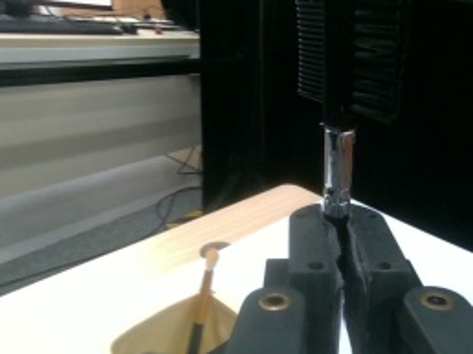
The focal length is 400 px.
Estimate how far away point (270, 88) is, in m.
1.402
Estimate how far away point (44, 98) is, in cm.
125.4
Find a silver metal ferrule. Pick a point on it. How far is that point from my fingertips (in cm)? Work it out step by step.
Where the fingertips would meet: at (332, 235), depth ≈ 11.2 cm
Silver metal ferrule: at (340, 140), depth ≈ 9.2 cm
Ahead = object depth - fingertip depth = 9.2 - 11.2 = -2.0 cm
Right of the fingertips ≈ 0.0 cm
Down from the fingertips ≈ -2.3 cm
Total distance = √(ahead² + right² + down²) = √((-2.0)² + 0.0² + (-2.3)²) = 3.0 cm
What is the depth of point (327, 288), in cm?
7.7
